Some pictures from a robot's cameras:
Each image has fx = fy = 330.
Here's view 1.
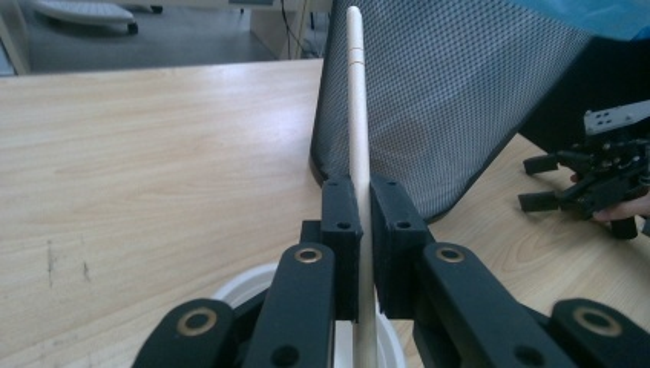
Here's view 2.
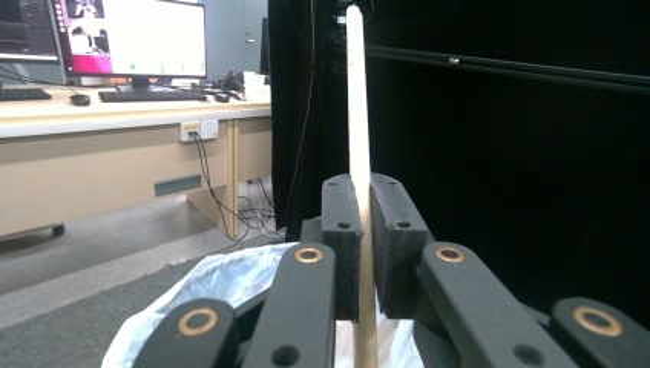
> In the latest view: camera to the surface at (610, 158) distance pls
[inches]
The distance between the lens and the surface at (610, 158) is 32.8 inches.
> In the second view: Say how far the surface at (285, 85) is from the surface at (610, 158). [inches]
From the surface at (285, 85) to the surface at (610, 158) it is 43.2 inches.
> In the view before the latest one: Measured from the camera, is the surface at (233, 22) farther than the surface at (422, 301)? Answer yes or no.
Yes
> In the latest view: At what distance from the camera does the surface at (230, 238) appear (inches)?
The estimated depth of the surface at (230, 238) from the camera is 72.0 inches.
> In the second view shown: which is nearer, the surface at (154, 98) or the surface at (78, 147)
Comparing how far the surface at (154, 98) and the surface at (78, 147) are from the camera, the nearer is the surface at (78, 147).
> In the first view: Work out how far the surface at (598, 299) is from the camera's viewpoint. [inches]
The distance from the camera to the surface at (598, 299) is 13.6 inches.
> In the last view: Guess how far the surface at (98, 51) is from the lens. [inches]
The picture puts the surface at (98, 51) at a depth of 56.2 inches.
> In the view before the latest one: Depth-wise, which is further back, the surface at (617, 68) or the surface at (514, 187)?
Of the two, the surface at (617, 68) and the surface at (514, 187), the farther is the surface at (617, 68).
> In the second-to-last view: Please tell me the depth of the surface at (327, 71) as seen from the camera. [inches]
Looking through the camera, the surface at (327, 71) is about 12.4 inches away.
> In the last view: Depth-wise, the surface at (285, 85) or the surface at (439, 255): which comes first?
Of the surface at (285, 85) and the surface at (439, 255), nearest the camera position is the surface at (439, 255).
